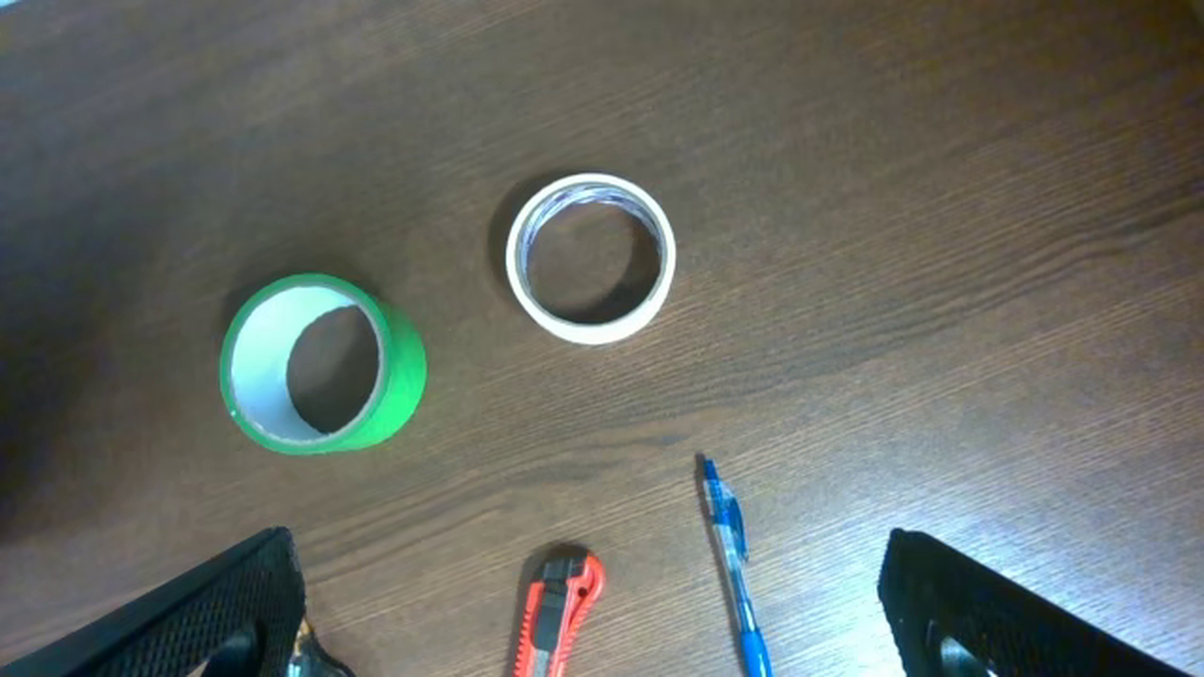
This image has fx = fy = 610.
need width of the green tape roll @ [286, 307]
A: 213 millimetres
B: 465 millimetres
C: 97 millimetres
C
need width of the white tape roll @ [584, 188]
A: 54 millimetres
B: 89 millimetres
B
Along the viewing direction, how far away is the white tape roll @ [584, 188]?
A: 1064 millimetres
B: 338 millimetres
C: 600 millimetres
B
